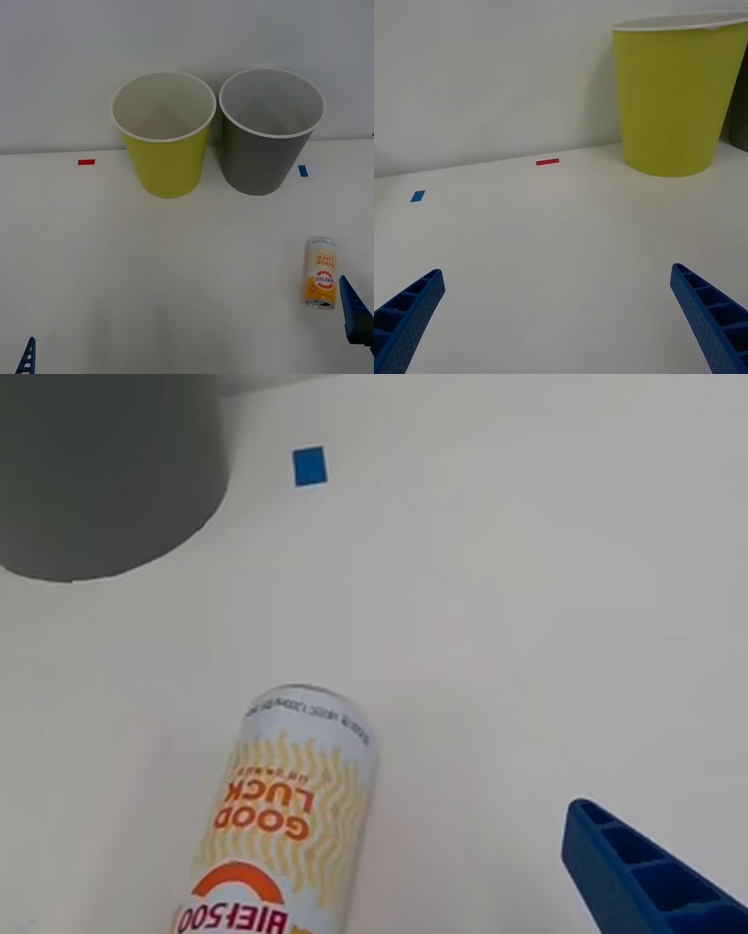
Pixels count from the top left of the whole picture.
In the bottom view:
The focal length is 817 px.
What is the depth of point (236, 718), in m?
0.362
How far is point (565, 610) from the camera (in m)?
0.375
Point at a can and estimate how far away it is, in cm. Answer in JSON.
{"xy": [253, 904], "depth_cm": 24.4}
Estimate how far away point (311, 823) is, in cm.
26.5
